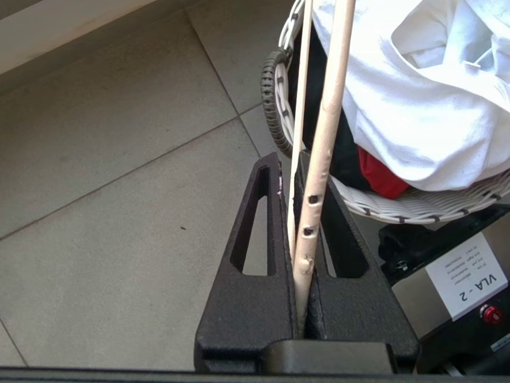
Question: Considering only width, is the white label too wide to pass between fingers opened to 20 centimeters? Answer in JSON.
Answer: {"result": false}

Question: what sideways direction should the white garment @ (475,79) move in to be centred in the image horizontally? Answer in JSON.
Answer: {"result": "left"}

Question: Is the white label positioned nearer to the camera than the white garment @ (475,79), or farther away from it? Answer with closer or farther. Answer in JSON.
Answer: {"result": "farther"}

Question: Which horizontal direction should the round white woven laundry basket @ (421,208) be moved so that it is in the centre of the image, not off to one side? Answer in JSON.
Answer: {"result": "left"}

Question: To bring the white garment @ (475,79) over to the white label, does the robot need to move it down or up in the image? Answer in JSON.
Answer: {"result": "down"}

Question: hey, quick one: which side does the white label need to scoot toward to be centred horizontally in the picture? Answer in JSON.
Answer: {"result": "left"}

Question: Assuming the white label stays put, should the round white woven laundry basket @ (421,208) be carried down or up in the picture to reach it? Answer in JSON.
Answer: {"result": "down"}

